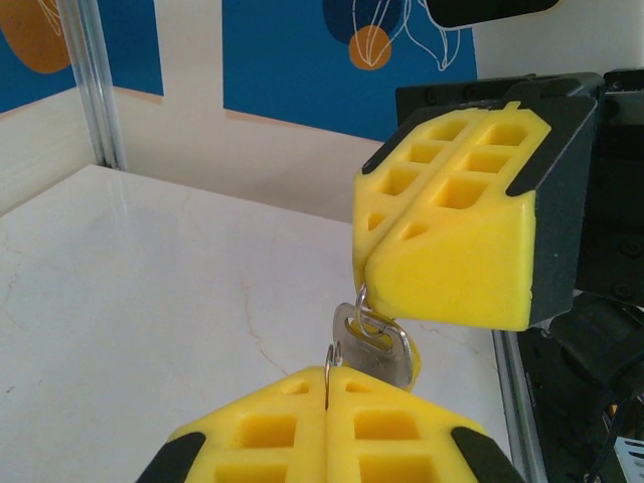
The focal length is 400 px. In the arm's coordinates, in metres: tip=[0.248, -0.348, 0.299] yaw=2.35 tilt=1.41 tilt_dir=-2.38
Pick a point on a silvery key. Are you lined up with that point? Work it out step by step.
Silvery key: at (390, 353)
Going straight down, the gripper lands: below the picture
Gap right in the picture ≈ 0.014 m
Gap up in the picture ≈ 0.007 m
Picture right, in the arm's axes = (cos(yaw), sin(yaw)) = (cos(2.35), sin(2.35)) = (-0.703, 0.711)
Picture up, in the arm's axes = (-sin(yaw), cos(yaw)) = (-0.711, -0.703)
Move = gap right · picture right + gap up · picture up = 0.014 · (-0.703, 0.711) + 0.007 · (-0.711, -0.703) = (-0.015, 0.005) m
Goal = tip + move = (0.248, -0.348) + (-0.015, 0.005) = (0.233, -0.343) m
Length of the move = √((-0.015)² + 0.005²) = 0.016 m
Lined up (within 0.02 m)? 0.016 < 0.02, so yes
